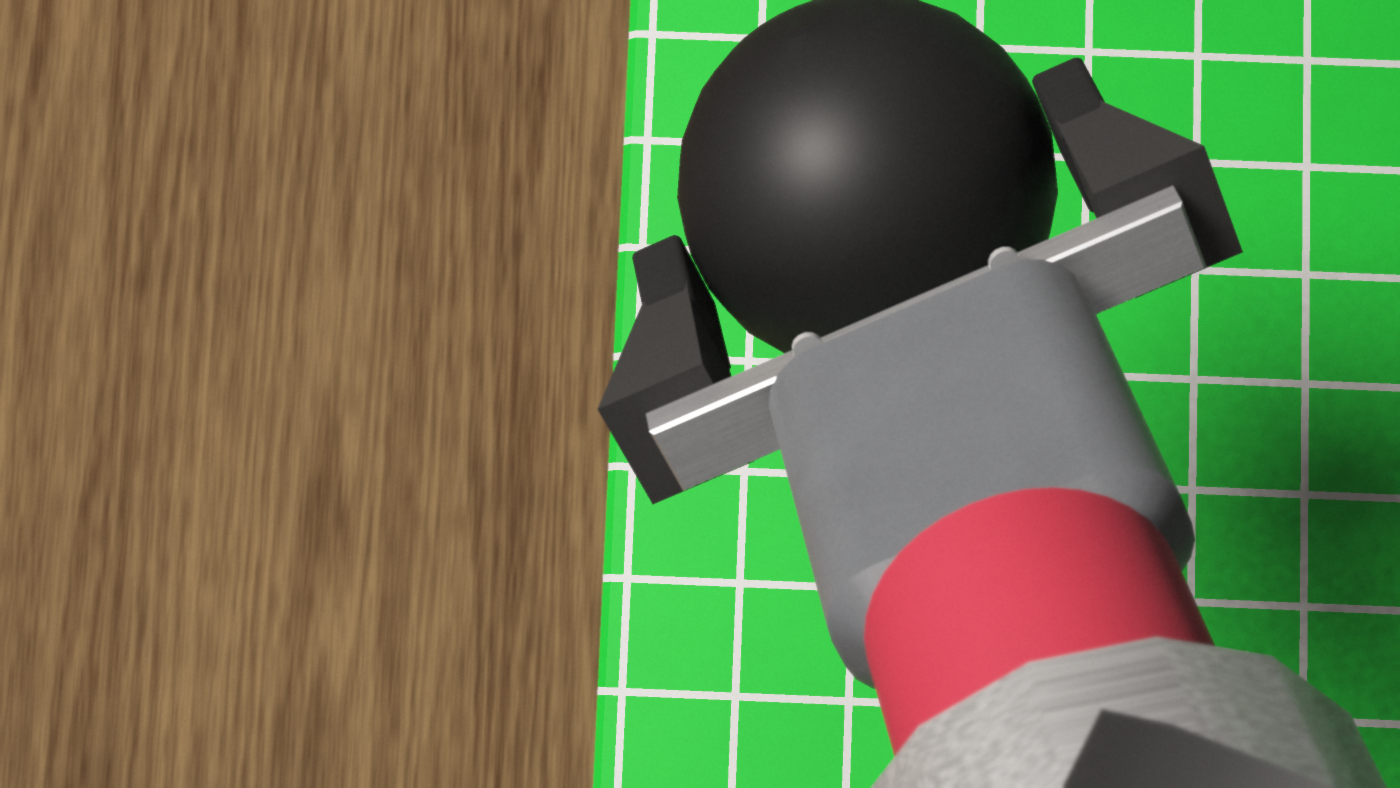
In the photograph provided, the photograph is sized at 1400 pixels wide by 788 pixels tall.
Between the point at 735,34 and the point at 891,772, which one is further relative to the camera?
the point at 735,34

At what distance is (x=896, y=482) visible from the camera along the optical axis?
1.225 feet

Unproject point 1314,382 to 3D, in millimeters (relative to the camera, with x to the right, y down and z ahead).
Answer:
(158, -3, 661)

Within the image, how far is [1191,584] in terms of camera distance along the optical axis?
654 millimetres

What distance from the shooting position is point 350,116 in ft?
4.717

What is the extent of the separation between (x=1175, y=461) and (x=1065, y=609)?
339mm

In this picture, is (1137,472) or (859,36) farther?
(859,36)

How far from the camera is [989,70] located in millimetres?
438

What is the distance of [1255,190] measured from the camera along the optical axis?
669 millimetres

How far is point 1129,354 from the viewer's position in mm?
663

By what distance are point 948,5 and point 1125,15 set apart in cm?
4.6

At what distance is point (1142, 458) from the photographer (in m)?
0.361

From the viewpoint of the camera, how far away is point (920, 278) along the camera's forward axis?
431 millimetres

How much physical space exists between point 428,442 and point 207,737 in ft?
0.648

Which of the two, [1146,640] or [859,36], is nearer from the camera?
[1146,640]

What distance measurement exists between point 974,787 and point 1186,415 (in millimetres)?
378

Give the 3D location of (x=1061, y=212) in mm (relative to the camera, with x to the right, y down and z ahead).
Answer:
(94, -47, 668)
